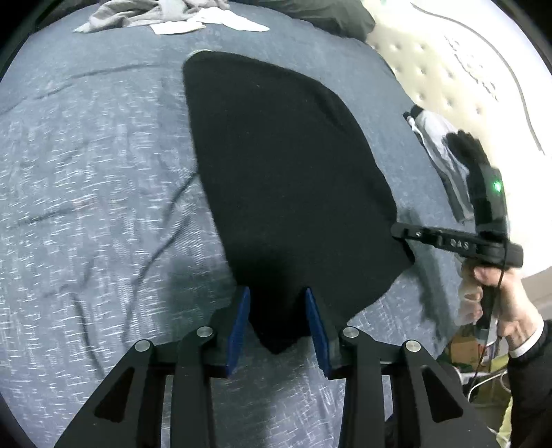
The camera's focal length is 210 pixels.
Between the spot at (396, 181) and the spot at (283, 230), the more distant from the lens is the spot at (396, 181).
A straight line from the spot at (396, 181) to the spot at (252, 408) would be 403 millimetres long.
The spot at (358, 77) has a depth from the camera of 498 millimetres.
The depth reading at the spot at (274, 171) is 174 millimetres.
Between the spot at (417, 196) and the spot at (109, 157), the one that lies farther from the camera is the spot at (417, 196).
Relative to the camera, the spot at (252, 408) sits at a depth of 128 millimetres.
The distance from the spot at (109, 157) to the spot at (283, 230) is 175 millimetres.
